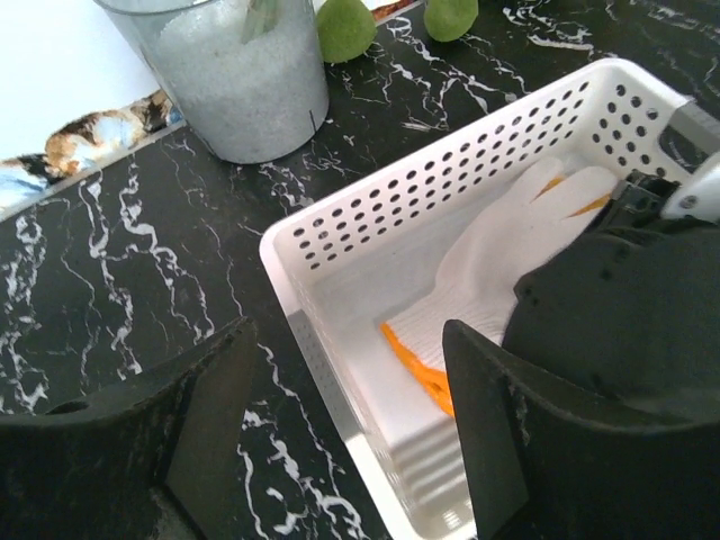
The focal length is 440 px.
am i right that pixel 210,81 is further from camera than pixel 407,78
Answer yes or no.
No.
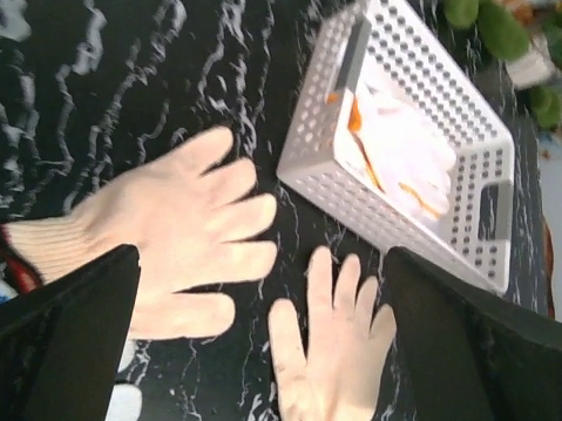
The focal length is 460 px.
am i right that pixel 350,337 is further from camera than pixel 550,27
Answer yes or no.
No.
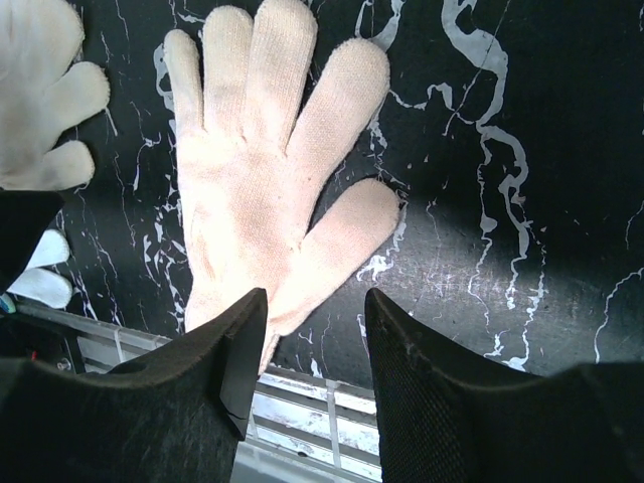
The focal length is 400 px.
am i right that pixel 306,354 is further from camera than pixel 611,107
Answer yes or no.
Yes.
